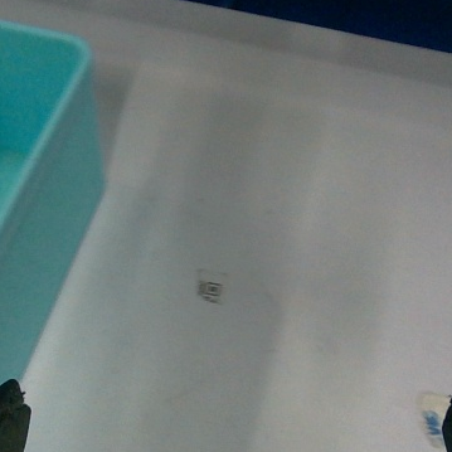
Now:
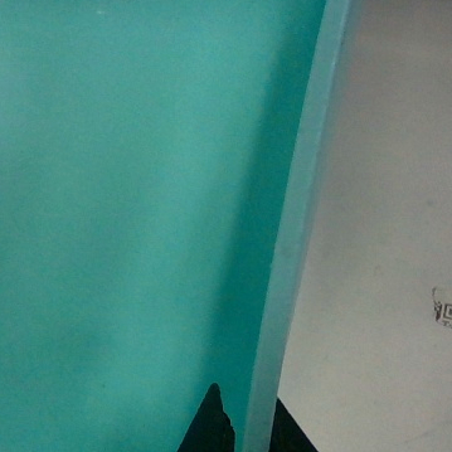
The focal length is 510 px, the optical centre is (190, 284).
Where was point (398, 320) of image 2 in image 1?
[167, 298]
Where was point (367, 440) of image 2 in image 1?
[136, 402]
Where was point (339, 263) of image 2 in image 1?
[119, 253]
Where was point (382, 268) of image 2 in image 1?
[156, 256]
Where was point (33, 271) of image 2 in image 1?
out of view
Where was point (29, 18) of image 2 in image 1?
out of view
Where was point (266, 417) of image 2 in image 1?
on the gripper
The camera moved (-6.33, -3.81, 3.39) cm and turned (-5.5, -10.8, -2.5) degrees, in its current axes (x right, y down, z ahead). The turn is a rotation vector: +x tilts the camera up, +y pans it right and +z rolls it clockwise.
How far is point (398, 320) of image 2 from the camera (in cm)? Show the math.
Match in image 1: (167, 298)
Lens distortion: small
Without the rotation = (167, 298) rotated by (5.5, 10.8, 2.5) degrees = (264, 250)
Shift in x = 264 - 398 = -134 px
Pixels from centre = 264 - 190 = 74 px
Depth = (focal length × move right - pixels from centre × move ahead) / shift = (510 × (-6.33) - 74 × 3.39) / (-134) = (-3228.3 - 250.86) / (-134) = -3479.16 / (-134) = 26.0 cm
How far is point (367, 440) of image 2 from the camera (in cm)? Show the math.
Match in image 1: (136, 402)
Lens distortion: small
Without the rotation = (136, 402) rotated by (5.5, 10.8, 2.5) degrees = (229, 351)
Shift in x = 229 - 367 = -138 px
Pixels from centre = 229 - 190 = 39 px
Depth = (focal length × move right - pixels from centre × move ahead) / shift = (510 × (-6.33) - 39 × 3.39) / (-138) = (-3228.3 - 132.21) / (-138) = -3360.51 / (-138) = 24.4 cm
